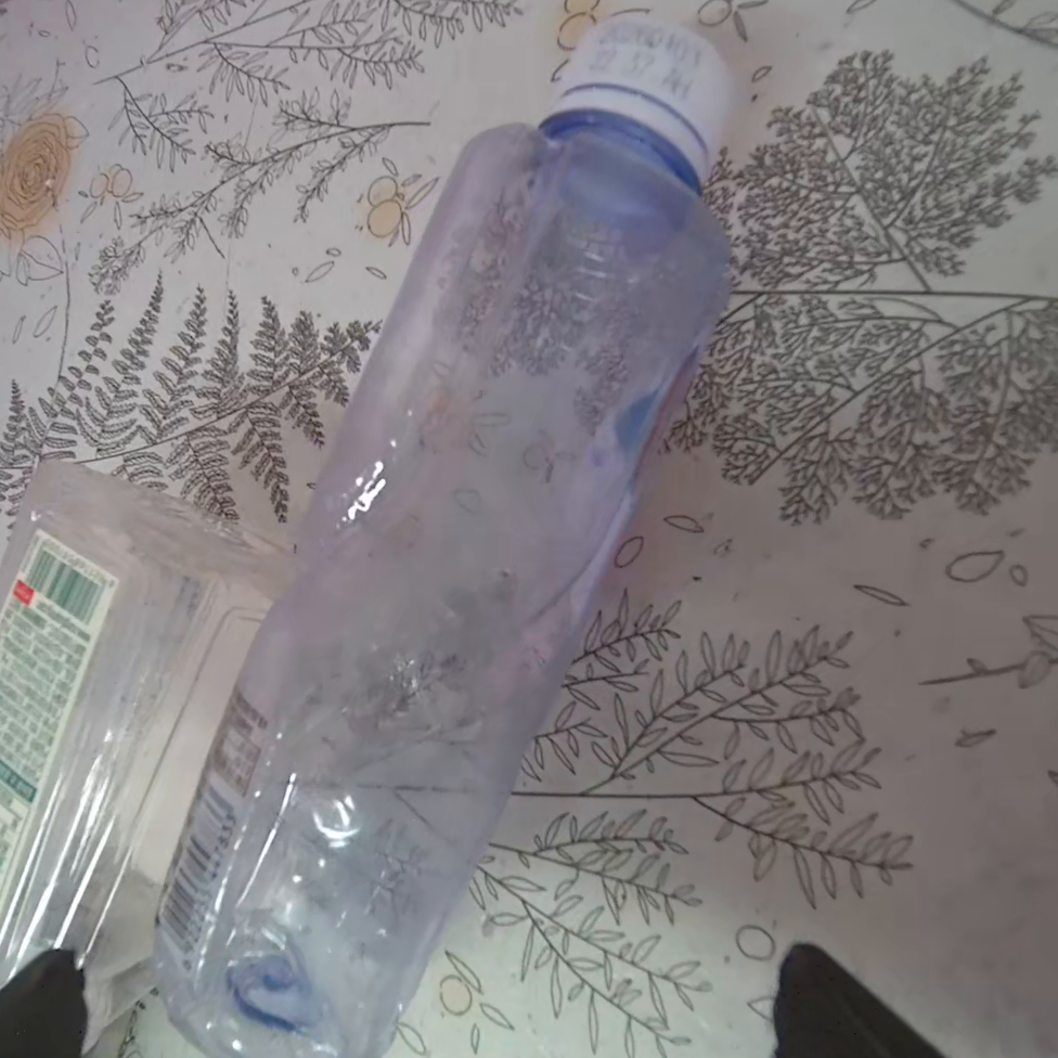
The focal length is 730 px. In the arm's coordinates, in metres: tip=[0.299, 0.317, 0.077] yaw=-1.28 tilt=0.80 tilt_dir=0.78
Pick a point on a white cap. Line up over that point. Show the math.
White cap: pixel (650, 84)
Spot straight below the gripper: (555, 902)
Error right in the picture ≈ 0.035 m
Error up in the picture ≈ 0.131 m
Picture right, in the arm's axes = (cos(yaw), sin(yaw)) = (cos(-1.28), sin(-1.28)) = (0.287, -0.958)
Picture up, in the arm's axes = (-sin(yaw), cos(yaw)) = (0.958, 0.287)
Move = error right × picture right + error up × picture up = 0.035 × (0.287, -0.958) + 0.131 × (0.958, 0.287) = (0.136, 0.004) m
Goal = tip + move = (0.299, 0.317) + (0.136, 0.004) = (0.435, 0.321) m
Length of the move = √(0.136² + 0.004²) = 0.136 m
Lined up before the move (within 0.02 m)? 0.136 ≥ 0.02, so no
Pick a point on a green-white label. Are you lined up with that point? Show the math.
Green-white label: pixel (9, 747)
Spot straight below the gripper: (555, 902)
Error right in the picture ≈ -0.087 m
Error up in the picture ≈ 0.030 m
Picture right, in the arm's axes = (cos(yaw), sin(yaw)) = (cos(-1.28), sin(-1.28)) = (0.287, -0.958)
Picture up, in the arm's axes = (-sin(yaw), cos(yaw)) = (0.958, 0.287)
Move = error right × picture right + error up × picture up = -0.087 × (0.287, -0.958) + 0.030 × (0.958, 0.287) = (0.004, 0.092) m
Goal = tip + move = (0.299, 0.317) + (0.004, 0.092) = (0.303, 0.409) m
Length of the move = √(0.004² + 0.092²) = 0.092 m
Lined up (within 0.02 m)? 0.092 ≥ 0.02, so no
